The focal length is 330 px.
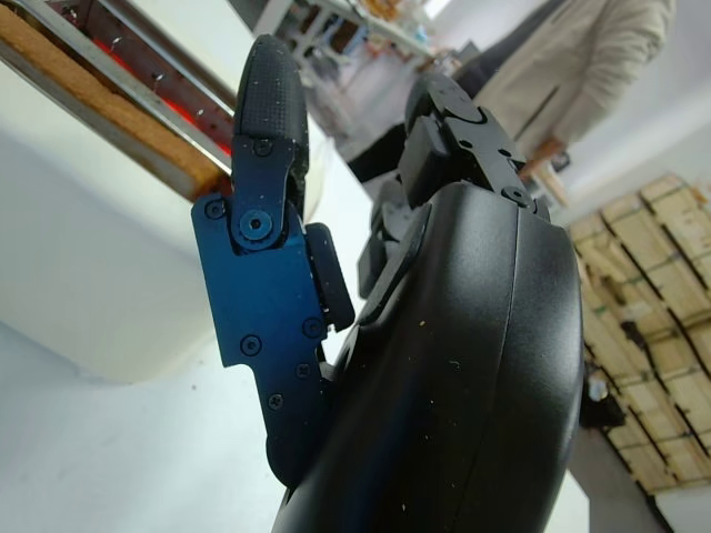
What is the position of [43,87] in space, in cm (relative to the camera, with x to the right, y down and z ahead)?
(-11.5, -6.7, 12.4)

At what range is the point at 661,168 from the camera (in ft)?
9.54

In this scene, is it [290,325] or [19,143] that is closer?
[290,325]

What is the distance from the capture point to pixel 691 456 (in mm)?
2490

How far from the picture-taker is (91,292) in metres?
0.16

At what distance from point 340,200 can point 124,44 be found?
353 mm

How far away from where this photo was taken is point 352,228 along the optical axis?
0.49 metres

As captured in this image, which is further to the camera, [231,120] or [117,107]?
[231,120]

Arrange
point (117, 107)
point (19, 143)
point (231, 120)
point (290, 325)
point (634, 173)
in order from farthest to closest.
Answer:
point (634, 173)
point (231, 120)
point (117, 107)
point (19, 143)
point (290, 325)

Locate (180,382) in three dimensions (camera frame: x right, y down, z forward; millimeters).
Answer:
(-121, 88, 244)

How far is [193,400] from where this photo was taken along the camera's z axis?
0.803 ft

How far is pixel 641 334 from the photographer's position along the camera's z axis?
111.76 inches

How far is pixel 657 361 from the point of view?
2.74 metres

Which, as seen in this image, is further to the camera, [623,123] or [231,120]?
[623,123]

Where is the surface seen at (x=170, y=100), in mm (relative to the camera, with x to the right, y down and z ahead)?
(-95, -87, 180)

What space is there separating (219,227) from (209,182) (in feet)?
0.26

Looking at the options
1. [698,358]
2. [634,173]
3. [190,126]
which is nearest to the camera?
[190,126]

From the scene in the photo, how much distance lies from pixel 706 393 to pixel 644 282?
931mm

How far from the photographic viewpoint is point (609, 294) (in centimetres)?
304.7

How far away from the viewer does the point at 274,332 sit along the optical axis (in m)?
0.07

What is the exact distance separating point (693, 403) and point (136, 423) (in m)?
3.78

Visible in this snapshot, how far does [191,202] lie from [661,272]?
12.233 feet

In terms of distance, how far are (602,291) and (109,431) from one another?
3851mm
